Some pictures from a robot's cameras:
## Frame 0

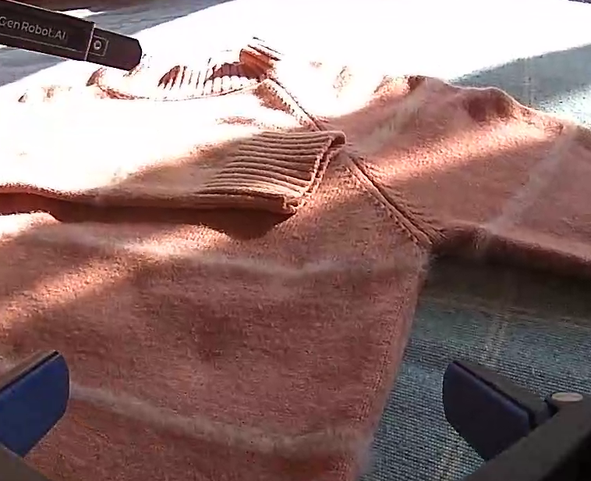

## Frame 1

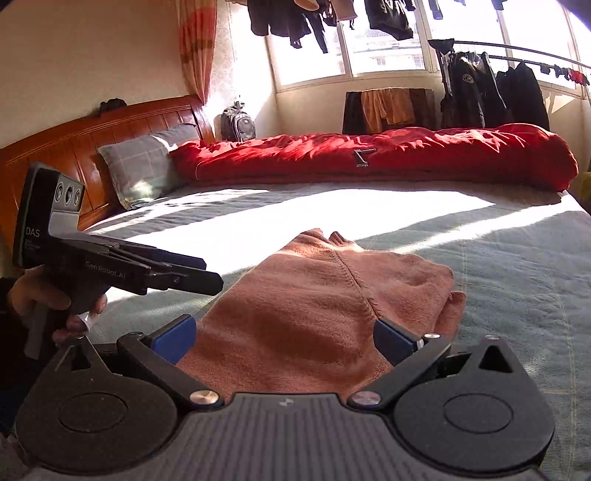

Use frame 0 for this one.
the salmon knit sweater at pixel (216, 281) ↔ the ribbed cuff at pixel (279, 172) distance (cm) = 8.0
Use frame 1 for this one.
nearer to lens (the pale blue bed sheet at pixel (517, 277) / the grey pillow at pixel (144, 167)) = pale blue bed sheet
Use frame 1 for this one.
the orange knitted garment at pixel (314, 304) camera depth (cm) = 25.3
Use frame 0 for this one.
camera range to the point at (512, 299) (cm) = 25.2
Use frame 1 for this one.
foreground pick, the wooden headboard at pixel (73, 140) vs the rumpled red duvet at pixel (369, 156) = rumpled red duvet
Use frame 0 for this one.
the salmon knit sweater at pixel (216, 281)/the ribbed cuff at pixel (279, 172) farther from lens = ribbed cuff
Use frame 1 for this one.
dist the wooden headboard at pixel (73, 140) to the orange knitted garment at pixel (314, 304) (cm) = 143.6
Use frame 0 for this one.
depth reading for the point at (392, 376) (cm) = 22.5
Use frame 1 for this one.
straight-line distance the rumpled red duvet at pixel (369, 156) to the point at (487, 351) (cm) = 87.4
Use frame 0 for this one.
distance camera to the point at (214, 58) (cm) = 52.2
